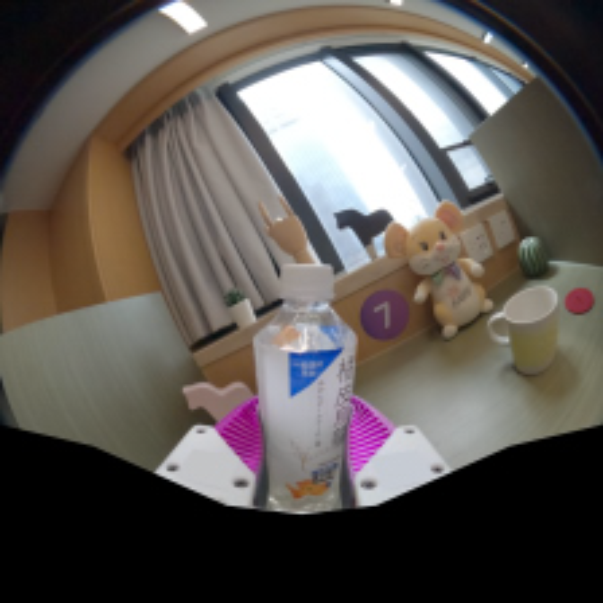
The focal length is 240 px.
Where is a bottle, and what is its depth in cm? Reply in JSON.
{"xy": [305, 356], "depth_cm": 9.6}
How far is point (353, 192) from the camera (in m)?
1.072
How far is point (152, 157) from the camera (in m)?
0.875
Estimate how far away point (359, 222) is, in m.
0.554
